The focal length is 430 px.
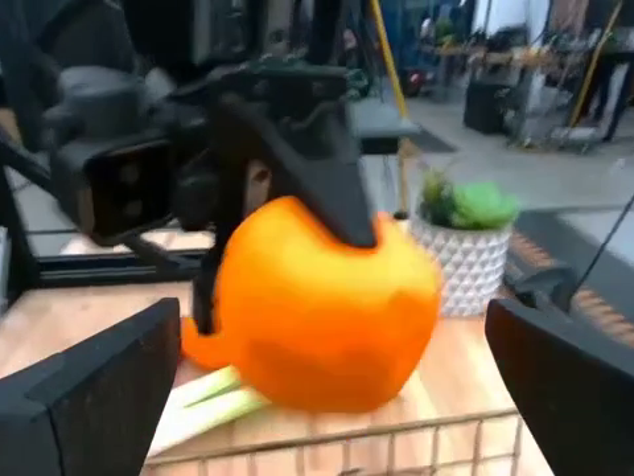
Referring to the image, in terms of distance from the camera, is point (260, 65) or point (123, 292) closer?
point (260, 65)

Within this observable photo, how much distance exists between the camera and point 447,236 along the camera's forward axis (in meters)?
0.529

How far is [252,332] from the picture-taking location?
12.9 cm

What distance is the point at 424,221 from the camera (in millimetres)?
555

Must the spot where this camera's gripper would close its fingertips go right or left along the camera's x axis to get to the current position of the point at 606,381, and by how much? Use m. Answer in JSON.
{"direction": "right", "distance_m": 0.042}

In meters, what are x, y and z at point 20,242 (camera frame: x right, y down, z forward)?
(-0.427, 0.007, 0.594)

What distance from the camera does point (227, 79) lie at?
0.523ft

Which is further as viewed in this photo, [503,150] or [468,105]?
[468,105]

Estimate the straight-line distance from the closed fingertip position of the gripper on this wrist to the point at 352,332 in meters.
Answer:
0.013

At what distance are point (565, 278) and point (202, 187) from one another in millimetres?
580

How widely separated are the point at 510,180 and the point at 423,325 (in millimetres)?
3617

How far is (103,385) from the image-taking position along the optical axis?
0.223ft

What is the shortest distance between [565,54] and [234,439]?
4.696 m

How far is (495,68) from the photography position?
4.693 m

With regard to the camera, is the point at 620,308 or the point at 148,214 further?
the point at 620,308

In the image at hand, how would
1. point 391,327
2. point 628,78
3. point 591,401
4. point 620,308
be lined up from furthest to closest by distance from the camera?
point 628,78 → point 620,308 → point 391,327 → point 591,401

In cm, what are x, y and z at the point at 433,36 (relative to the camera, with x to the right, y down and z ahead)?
(146.0, -252.1, 539.7)

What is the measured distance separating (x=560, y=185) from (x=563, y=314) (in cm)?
317.5

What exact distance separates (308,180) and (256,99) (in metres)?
0.043

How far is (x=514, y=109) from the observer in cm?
449.3

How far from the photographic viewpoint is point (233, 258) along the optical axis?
5.49 inches

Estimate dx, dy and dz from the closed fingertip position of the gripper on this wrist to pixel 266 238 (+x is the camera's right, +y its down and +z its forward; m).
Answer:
(-0.022, -0.019, 0.023)

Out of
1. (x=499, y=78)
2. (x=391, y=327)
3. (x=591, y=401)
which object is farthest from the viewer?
(x=499, y=78)

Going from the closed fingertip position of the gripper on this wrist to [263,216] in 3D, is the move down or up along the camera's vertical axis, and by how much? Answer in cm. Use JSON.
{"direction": "up", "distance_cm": 2.6}

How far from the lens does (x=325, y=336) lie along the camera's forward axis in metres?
0.121

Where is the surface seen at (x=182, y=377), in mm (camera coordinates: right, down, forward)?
(-149, 155, 468)

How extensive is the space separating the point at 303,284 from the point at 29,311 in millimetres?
614
